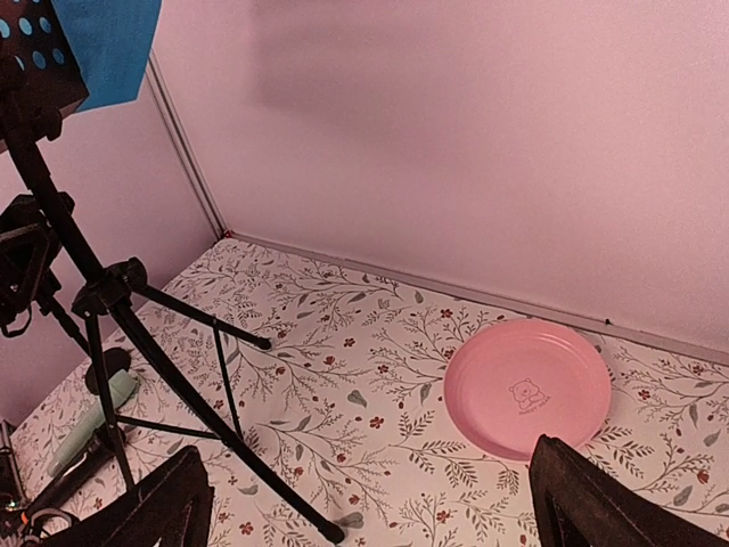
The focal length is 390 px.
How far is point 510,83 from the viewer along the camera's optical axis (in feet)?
1.20

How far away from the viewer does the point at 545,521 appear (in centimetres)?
8.3

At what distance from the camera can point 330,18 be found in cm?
42.9

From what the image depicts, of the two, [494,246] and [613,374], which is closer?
[613,374]

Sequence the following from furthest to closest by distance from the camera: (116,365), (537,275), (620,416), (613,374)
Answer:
1. (116,365)
2. (537,275)
3. (613,374)
4. (620,416)

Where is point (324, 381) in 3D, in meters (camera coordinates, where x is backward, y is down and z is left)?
(-0.509, 0.148, 0.057)

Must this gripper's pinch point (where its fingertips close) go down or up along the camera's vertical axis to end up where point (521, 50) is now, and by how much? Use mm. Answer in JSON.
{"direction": "up", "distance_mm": 280}

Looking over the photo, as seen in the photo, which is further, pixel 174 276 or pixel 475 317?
pixel 174 276

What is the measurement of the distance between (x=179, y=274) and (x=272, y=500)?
0.69m

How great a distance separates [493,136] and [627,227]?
19.3 centimetres

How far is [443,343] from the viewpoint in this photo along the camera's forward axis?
51.3cm

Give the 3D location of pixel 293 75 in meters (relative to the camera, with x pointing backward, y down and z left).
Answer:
(-0.526, -0.292, 0.109)

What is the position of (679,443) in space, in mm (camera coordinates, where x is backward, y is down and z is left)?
(-302, 191, -346)

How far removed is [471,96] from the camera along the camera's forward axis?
15.91 inches

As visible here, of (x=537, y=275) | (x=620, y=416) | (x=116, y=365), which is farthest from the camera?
(x=116, y=365)

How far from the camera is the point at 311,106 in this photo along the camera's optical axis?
0.55 m

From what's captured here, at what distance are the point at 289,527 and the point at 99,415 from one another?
1.250ft

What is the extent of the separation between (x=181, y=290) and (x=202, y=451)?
421 mm

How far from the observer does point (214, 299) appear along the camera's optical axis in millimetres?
719

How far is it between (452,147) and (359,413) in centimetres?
34.9

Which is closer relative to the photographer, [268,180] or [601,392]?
[601,392]

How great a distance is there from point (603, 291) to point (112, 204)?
0.93 m

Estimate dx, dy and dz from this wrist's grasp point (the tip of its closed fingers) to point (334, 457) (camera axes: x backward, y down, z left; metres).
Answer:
(-0.321, 0.163, 0.038)

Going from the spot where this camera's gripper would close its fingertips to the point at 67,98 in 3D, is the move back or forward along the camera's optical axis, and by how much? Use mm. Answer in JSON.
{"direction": "forward", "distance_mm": 123}

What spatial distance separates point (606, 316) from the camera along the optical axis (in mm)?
469

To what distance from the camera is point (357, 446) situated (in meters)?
0.42

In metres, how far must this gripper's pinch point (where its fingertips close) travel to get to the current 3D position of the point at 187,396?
0.25
